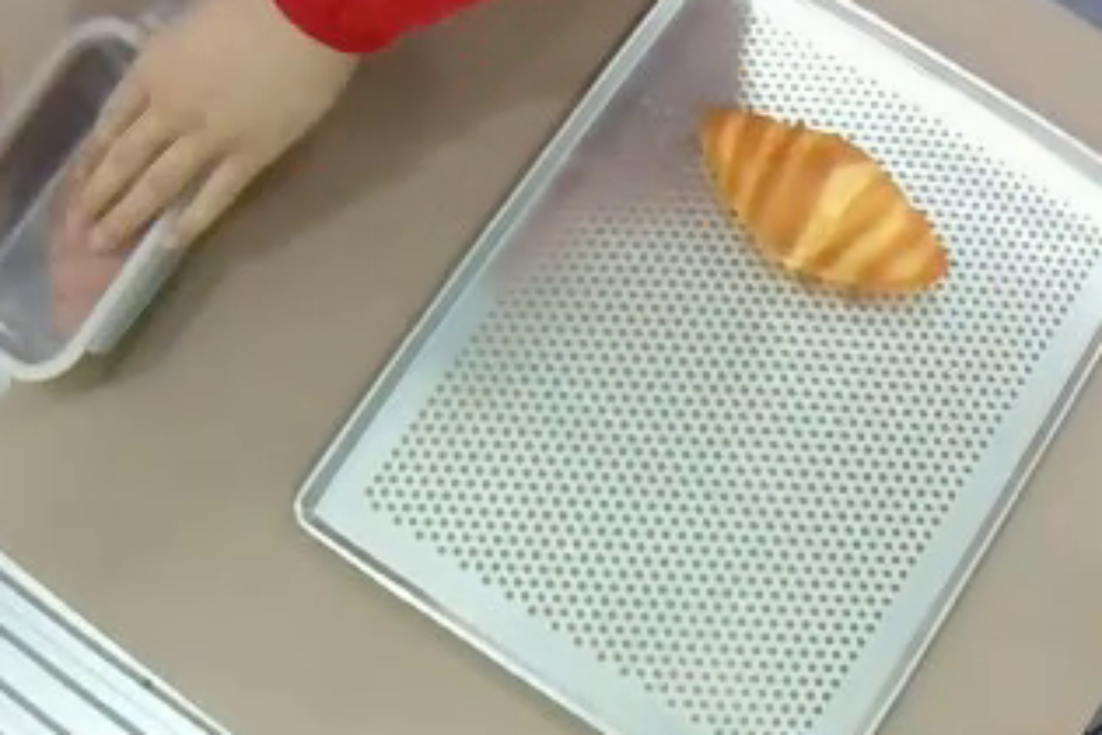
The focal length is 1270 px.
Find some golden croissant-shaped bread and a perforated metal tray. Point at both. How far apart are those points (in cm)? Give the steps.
Golden croissant-shaped bread: pixel (820, 201), depth ≈ 61.2 cm
Perforated metal tray: pixel (659, 505), depth ≈ 63.9 cm
Difference in the image plane ≈ 17.1 cm
Depth difference = 63.9 - 61.2 = 2.7 cm
Straight-line distance = √(difference in the image plane² + depth difference²) = √(17.1² + 2.7²) = 17.3 cm
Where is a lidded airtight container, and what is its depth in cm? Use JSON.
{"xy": [50, 239], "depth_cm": 64.5}
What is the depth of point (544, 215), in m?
0.662
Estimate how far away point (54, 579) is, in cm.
64.0
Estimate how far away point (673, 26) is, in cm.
67.7
